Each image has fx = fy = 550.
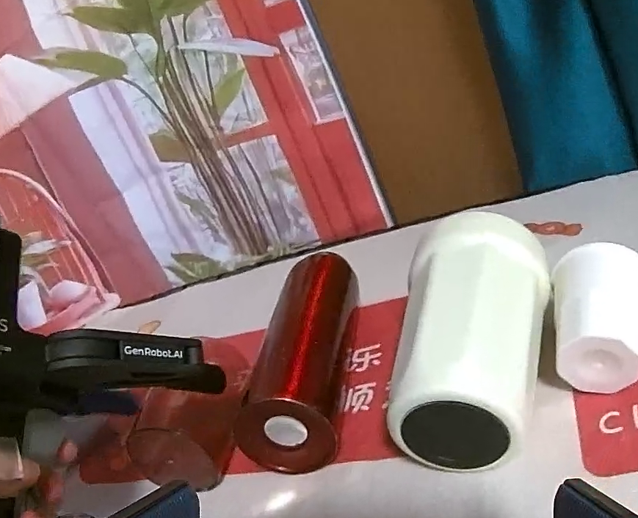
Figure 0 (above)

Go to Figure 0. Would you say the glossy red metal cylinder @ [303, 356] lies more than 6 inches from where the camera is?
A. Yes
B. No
A

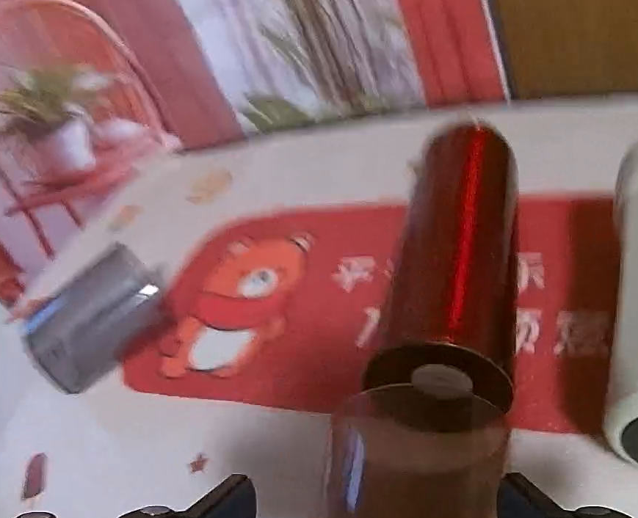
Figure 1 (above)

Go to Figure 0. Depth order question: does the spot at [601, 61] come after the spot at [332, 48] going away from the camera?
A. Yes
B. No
B

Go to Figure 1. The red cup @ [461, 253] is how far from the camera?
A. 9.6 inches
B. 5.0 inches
A

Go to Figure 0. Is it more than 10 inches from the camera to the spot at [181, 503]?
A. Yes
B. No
B

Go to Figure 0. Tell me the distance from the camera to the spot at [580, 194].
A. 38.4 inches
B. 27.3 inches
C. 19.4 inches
C

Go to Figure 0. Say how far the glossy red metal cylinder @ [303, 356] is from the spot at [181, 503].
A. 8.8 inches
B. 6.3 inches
A

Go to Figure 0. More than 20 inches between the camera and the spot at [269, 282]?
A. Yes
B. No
A

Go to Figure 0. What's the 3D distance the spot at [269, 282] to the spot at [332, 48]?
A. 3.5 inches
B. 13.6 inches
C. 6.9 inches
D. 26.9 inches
B

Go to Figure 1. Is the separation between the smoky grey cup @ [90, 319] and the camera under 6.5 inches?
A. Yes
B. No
B

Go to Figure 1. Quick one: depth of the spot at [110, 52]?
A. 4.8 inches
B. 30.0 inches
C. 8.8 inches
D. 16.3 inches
B

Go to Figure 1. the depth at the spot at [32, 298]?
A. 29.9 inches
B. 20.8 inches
B

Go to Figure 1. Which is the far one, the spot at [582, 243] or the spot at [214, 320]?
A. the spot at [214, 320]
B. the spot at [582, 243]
A

